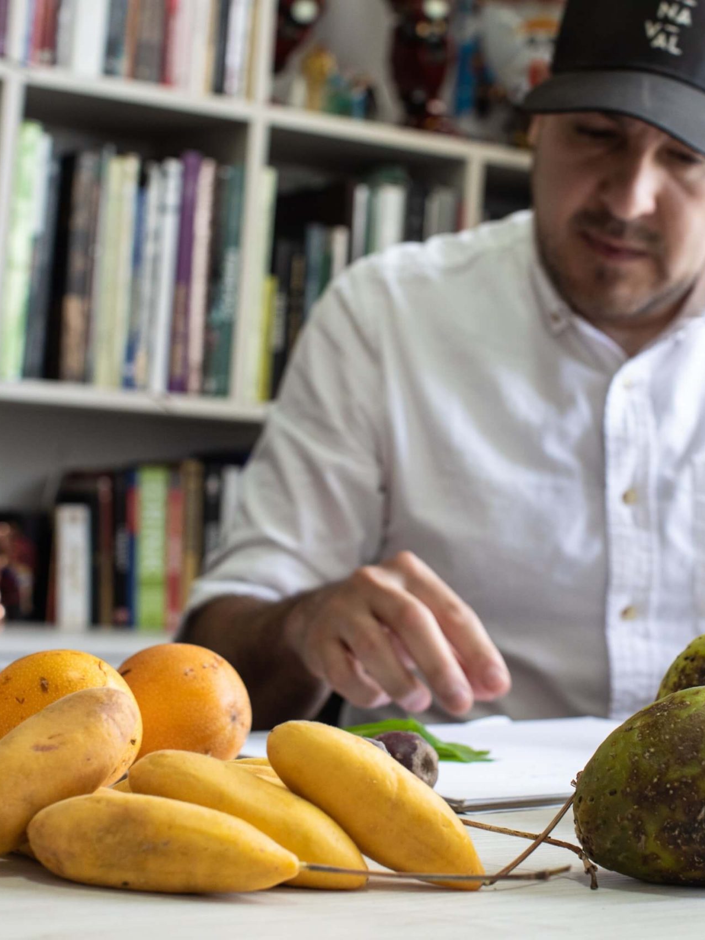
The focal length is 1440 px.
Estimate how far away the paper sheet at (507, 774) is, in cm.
86.7
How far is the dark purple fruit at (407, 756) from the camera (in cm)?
69.7
